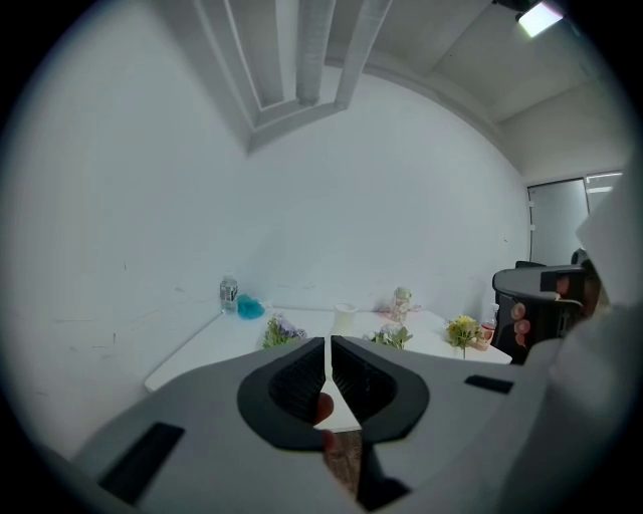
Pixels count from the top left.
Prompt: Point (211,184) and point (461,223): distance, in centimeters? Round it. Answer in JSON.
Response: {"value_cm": 148}

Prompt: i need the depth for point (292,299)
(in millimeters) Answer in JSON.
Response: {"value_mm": 780}

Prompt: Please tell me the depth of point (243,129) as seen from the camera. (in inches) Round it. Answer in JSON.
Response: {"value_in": 23}

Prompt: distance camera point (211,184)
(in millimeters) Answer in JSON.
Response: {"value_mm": 456}

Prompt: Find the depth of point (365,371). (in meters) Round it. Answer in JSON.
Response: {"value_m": 0.07}

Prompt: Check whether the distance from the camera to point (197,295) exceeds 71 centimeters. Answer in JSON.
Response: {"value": false}

